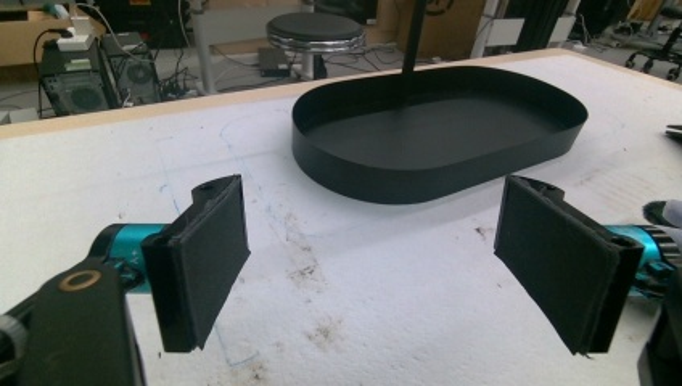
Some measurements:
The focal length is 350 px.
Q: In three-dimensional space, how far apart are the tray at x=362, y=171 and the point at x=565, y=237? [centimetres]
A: 16.4 cm
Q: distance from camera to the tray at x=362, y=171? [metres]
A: Looks like 0.233 m.
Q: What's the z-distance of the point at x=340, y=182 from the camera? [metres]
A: Roughly 0.246 m from the viewpoint.
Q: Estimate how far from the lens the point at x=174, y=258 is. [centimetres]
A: Depth: 6.7 cm.
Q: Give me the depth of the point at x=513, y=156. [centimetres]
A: The point at x=513, y=156 sits about 27.7 cm away.
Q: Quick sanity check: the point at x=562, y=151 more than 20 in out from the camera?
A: no
